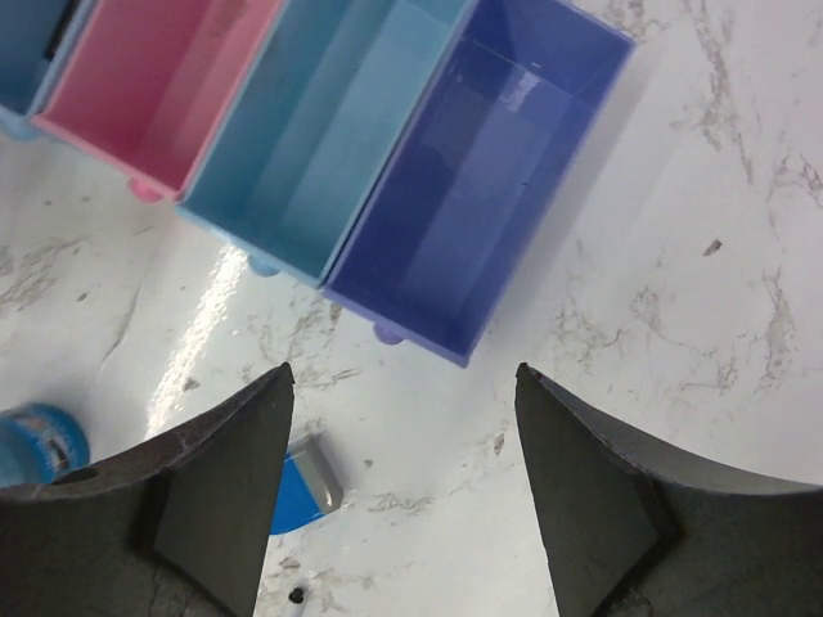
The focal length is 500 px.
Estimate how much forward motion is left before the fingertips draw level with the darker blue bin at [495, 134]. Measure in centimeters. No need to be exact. 19
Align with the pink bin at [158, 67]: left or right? left
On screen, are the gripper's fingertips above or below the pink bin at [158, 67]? below
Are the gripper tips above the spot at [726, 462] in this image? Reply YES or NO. YES
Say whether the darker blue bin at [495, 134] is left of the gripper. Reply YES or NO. NO
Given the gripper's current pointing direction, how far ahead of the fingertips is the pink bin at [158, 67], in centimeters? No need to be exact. 21
